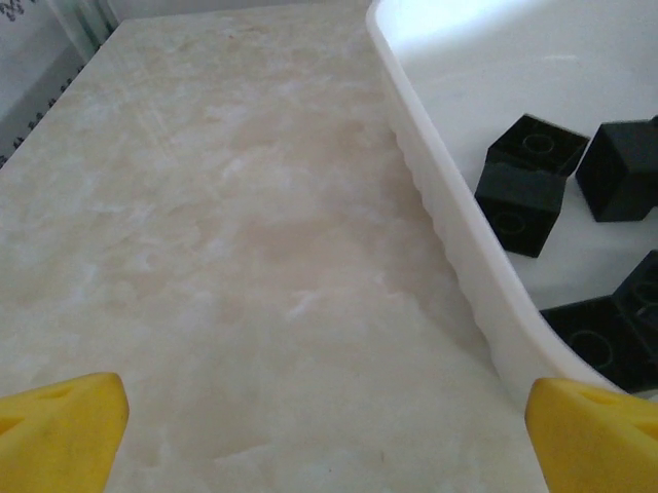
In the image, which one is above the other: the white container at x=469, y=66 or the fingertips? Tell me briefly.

In the image, the white container at x=469, y=66 is above the fingertips.

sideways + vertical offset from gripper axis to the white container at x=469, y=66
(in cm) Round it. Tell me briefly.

Approximately 9 centimetres to the right and 7 centimetres up.

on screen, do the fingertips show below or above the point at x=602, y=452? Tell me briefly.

In the picture, the fingertips are above the point at x=602, y=452.

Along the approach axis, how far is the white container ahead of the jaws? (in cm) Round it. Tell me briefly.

Something like 20 centimetres.

